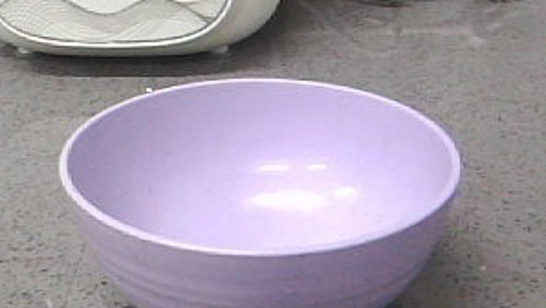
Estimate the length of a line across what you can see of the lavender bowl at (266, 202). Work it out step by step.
Actual span ≈ 11.8 cm
Endpoints: (85, 237), (460, 166)
Span in pixels = √((460 - 85)² + (237 - 166)²) = 382 px
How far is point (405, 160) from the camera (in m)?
0.320
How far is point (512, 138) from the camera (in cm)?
44.6
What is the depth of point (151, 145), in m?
0.339
